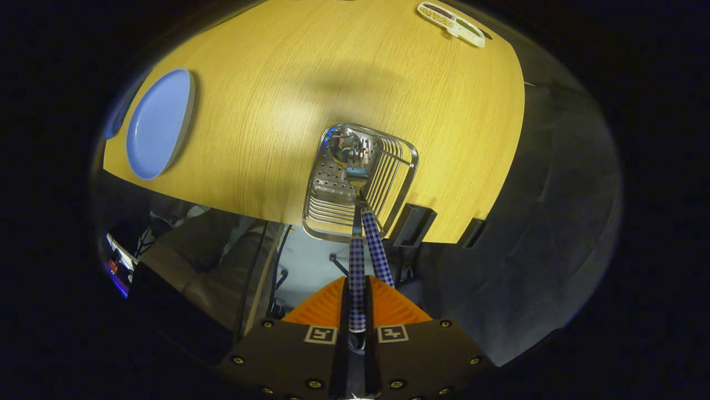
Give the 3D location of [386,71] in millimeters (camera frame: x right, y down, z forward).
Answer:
(35, -199, 168)

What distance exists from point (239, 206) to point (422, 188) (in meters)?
0.274

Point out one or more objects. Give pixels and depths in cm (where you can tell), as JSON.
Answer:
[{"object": "blue plate", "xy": [158, 122]}, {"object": "blue-and-white checked handle", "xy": [356, 278], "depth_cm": 12.5}, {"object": "wire cutlery holder", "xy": [360, 180]}, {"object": "wooden table", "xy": [333, 72], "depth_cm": 15.9}, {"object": "small white divided tray", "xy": [452, 22]}]

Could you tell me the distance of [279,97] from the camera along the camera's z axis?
163 mm

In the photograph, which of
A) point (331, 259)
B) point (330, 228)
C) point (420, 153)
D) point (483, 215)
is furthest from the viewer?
point (331, 259)

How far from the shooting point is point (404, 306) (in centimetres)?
9.0

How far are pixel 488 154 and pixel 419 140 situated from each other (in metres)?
0.157

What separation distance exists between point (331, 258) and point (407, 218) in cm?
98.2

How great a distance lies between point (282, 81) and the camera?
0.498 ft

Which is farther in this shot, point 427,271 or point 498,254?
point 427,271

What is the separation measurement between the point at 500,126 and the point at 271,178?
401mm

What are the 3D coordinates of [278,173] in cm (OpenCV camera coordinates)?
(-10.2, -5.0, 21.1)

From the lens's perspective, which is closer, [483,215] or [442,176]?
[442,176]

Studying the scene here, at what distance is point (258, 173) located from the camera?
0.205 metres

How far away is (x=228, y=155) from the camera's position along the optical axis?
182 millimetres

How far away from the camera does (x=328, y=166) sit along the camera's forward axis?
8.44 inches

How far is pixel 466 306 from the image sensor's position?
24.72 inches

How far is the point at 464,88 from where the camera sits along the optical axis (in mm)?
188
